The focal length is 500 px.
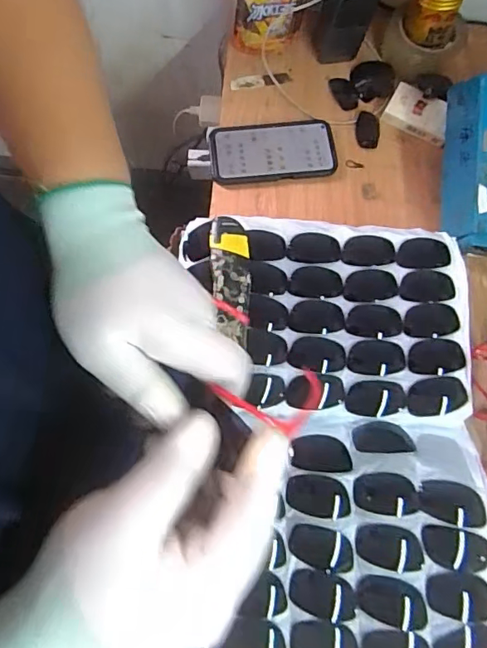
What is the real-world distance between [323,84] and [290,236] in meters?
0.302

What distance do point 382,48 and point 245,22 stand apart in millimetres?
221

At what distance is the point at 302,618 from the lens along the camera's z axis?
0.489 m

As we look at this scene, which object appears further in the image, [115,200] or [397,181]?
[397,181]

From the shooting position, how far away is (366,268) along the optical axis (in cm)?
53.3

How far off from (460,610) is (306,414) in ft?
0.647

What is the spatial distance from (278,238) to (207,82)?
0.552m

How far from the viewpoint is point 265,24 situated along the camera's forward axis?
59.7cm

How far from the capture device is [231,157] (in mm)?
635

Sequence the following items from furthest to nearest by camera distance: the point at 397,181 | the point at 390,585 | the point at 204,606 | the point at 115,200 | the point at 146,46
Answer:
the point at 146,46
the point at 397,181
the point at 390,585
the point at 115,200
the point at 204,606

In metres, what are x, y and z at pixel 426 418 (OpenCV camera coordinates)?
(0.172, 0.075, 0.538)

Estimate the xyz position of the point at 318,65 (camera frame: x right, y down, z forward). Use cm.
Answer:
(10.5, -38.4, 67.0)

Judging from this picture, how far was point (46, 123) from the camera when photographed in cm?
26.9

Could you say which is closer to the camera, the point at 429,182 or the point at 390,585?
the point at 390,585

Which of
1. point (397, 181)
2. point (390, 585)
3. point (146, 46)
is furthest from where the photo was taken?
point (146, 46)

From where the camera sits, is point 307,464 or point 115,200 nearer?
point 115,200

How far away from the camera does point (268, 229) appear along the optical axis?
0.525 meters

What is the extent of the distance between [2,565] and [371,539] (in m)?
0.350

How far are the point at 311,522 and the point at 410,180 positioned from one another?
17.00 inches

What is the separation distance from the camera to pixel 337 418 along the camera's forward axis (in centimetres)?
52.7

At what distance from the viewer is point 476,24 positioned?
72.0 cm

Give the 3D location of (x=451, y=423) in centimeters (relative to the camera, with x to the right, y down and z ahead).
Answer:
(19.5, 7.9, 53.9)

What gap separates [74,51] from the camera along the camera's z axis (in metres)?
0.261
